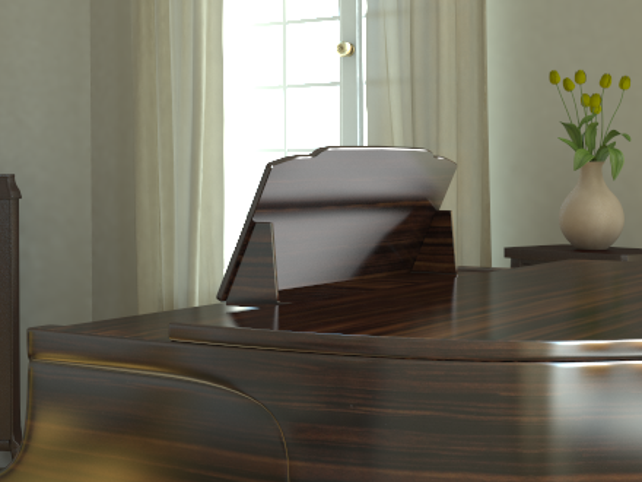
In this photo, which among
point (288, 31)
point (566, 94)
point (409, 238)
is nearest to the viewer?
point (409, 238)

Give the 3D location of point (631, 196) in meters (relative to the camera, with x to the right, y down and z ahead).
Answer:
(1.09, -0.16, 4.76)

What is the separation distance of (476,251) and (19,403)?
210 centimetres

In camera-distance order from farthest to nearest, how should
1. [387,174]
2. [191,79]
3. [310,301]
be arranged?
[191,79], [387,174], [310,301]

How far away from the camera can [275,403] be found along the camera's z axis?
173 centimetres

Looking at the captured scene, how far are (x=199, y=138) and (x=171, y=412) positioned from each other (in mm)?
3673

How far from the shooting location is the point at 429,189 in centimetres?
275

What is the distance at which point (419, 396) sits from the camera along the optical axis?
1663 mm

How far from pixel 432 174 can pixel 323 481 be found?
1.14 meters

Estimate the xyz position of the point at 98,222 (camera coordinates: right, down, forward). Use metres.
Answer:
(-1.05, -0.08, 6.08)

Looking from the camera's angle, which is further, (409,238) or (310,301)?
(409,238)

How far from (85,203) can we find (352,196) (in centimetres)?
380

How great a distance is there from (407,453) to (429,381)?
10 centimetres

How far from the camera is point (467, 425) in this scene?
65.2 inches

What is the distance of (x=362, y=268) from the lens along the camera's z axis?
2.66 meters

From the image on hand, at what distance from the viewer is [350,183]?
2456mm

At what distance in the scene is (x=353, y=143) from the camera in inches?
223

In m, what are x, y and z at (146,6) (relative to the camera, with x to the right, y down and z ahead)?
(-0.77, -1.03, 5.63)

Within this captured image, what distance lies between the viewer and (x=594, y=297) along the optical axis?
219cm

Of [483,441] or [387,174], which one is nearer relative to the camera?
[483,441]

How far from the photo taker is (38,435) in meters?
1.95

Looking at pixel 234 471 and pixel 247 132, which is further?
pixel 247 132

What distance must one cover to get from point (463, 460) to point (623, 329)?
0.29 m
